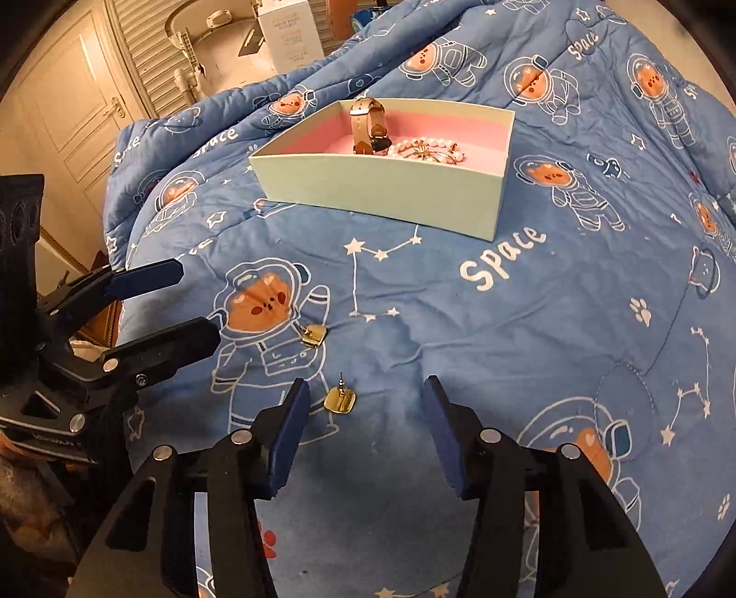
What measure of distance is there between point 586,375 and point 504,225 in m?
0.111

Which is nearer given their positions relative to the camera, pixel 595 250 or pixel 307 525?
pixel 307 525

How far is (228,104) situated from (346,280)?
35.4 centimetres

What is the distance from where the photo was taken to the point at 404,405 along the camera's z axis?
120 millimetres

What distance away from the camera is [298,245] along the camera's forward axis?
18.8 cm

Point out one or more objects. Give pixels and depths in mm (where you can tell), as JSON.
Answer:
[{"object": "pale green box", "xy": [381, 188], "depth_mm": 172}, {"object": "watch", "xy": [368, 126]}, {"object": "blue space-bear quilt", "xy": [552, 322], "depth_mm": 127}, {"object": "cream door", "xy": [77, 101]}, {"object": "pearl bracelet", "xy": [425, 150]}]

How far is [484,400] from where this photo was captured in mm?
115

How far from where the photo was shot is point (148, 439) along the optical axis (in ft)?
0.383

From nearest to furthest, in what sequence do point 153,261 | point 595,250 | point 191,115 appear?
point 595,250, point 153,261, point 191,115

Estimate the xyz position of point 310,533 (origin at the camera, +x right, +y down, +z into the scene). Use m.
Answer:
(-0.024, 0.093, 0.088)

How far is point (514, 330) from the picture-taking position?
12.9 centimetres

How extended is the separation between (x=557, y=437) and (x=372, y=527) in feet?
0.295

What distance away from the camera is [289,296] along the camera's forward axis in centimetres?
16.4

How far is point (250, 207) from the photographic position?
0.231 meters

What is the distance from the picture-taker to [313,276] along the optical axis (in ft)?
0.556

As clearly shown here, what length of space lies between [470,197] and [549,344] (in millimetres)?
92

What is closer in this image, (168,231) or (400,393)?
(400,393)

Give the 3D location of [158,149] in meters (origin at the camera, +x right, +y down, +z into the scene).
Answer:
(-0.290, -0.222, 0.261)
